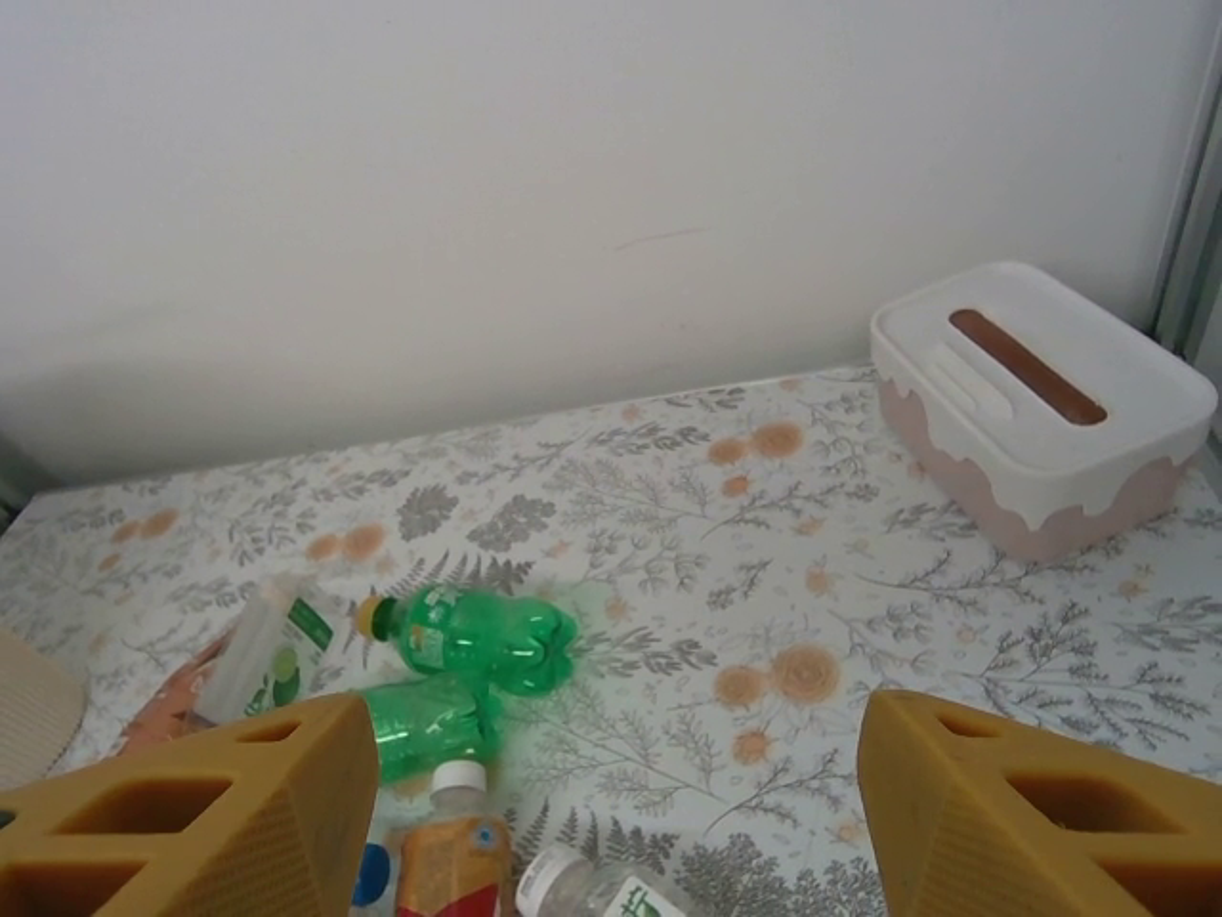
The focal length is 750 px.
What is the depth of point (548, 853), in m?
0.385
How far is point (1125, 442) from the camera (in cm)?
40.5
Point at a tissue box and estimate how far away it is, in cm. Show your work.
Position in the image: (1058, 425)
Opposite edges: (878, 313), (1169, 507)
Size in pixels = √((1169 - 878)² + (507 - 313)²) = 350 px
Real size ≈ 21.4 cm
Depth = focal length × real size / size in pixels = 750 × 21.4 / 350 = 45.9 cm
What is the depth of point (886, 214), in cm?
58.7
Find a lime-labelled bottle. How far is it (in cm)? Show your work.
Position in the image: (443, 629)
Opposite edges: (461, 671), (471, 591)
Size in pixels = √((471 - 461)² + (671 - 591)²) = 81 px
Real size ≈ 5.0 cm
Depth = focal length × real size / size in pixels = 750 × 5.0 / 81 = 46.3 cm
